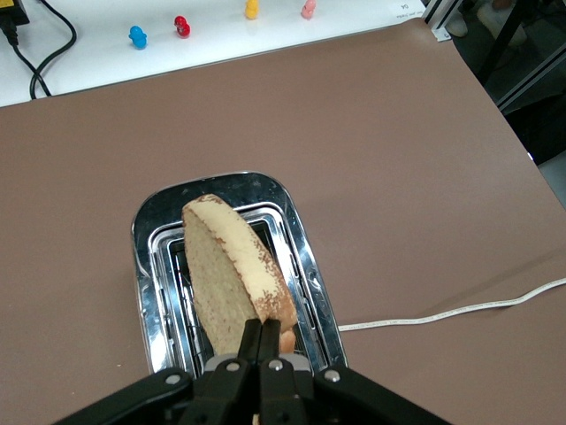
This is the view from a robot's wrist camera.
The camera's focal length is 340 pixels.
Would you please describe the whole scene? A slice of bread sits at the tips of a black gripper, above a silver toaster on a brown surface. A white cord runs across the surface to the right. Behind it is a white surface with a black cable and four small pegs in blue, red, yellow and pink.
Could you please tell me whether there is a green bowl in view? No, there isn't one.
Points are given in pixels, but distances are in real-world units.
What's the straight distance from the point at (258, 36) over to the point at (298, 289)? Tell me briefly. Estimated: 51.6 centimetres.
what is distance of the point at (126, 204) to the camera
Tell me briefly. About 47.4 centimetres from the camera.
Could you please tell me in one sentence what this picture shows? A black gripper is at a slice of bread over a shiny metal toaster on a brown tabletop.
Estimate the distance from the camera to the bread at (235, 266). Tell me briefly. Roughly 16.0 centimetres.
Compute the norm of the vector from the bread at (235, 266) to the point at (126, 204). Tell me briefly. Close to 37.4 centimetres.
